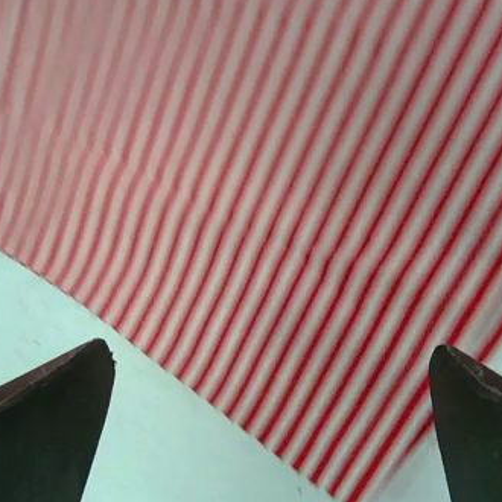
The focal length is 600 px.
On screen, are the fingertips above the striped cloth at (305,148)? No.
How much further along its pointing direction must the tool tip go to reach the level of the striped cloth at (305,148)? That'd be 112 millimetres.
